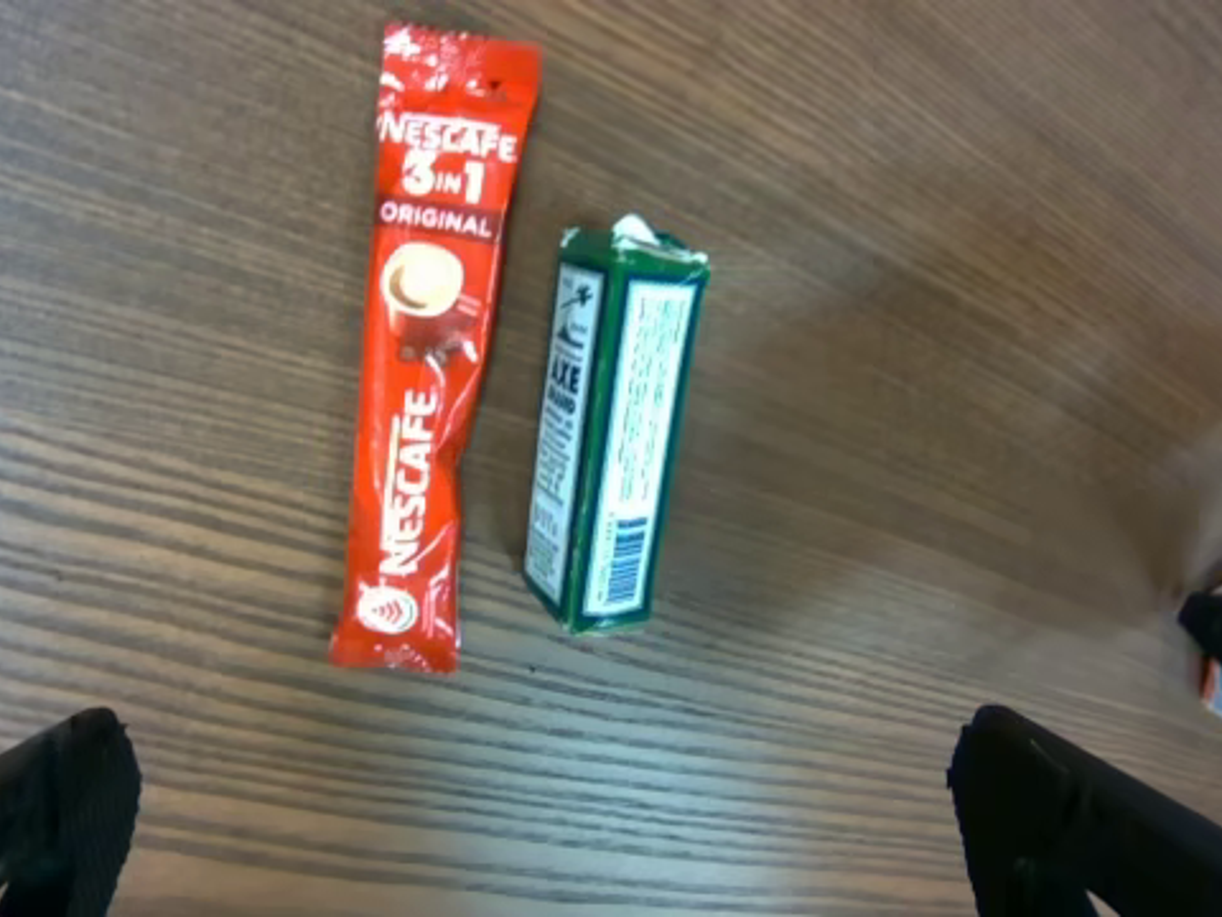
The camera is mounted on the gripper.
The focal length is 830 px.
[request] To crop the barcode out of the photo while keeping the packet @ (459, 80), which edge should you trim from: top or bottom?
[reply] Bottom
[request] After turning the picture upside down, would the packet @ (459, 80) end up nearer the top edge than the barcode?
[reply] No
